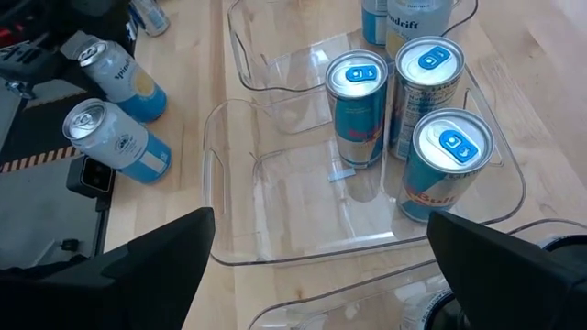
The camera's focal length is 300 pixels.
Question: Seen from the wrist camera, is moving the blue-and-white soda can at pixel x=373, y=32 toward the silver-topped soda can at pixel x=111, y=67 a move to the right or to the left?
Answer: left

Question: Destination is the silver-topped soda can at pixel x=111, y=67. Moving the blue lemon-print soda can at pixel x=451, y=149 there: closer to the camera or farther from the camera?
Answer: farther

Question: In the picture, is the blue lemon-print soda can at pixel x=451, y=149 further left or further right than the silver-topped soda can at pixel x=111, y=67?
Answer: right

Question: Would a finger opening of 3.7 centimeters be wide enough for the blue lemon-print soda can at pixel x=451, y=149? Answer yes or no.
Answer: no

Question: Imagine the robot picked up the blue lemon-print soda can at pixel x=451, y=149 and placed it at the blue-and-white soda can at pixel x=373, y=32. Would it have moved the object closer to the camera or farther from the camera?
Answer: farther

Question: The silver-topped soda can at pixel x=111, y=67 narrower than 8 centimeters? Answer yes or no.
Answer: yes

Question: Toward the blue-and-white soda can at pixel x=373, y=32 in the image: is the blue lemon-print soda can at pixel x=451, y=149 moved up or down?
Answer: up

